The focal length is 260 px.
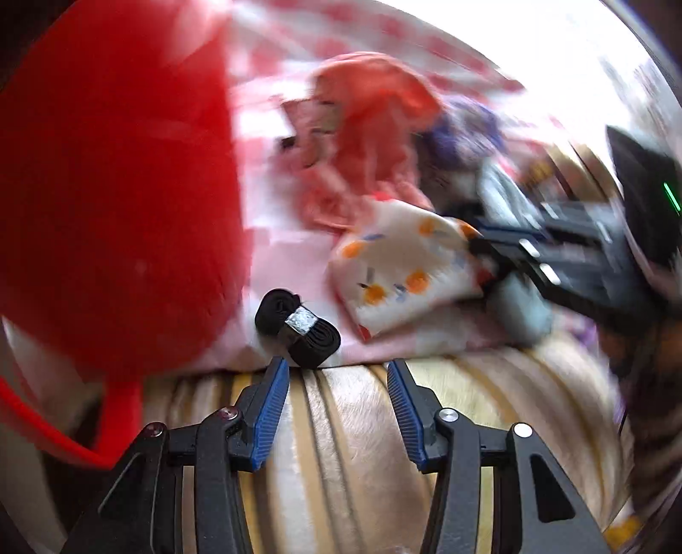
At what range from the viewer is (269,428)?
81 millimetres

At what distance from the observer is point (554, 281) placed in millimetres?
116

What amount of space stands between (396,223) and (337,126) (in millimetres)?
90

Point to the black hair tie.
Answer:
(299, 328)

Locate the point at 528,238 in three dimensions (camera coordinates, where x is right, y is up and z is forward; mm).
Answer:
(144, 41, 156)

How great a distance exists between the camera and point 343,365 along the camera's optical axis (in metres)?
0.15

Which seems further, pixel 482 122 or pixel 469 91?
pixel 469 91

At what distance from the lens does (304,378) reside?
0.14 meters

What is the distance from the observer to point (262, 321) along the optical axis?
0.13m

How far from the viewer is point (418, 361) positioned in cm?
17.2

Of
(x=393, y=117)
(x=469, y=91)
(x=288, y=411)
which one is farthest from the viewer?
(x=469, y=91)

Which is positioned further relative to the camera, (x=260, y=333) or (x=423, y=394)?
(x=260, y=333)

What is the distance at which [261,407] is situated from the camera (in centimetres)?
8.1

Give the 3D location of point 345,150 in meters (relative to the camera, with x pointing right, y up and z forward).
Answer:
(0.006, 0.105, 0.176)

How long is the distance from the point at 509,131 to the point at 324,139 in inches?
19.13

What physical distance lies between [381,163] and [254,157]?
0.10m

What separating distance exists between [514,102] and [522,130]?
0.11m

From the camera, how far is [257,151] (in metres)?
0.19
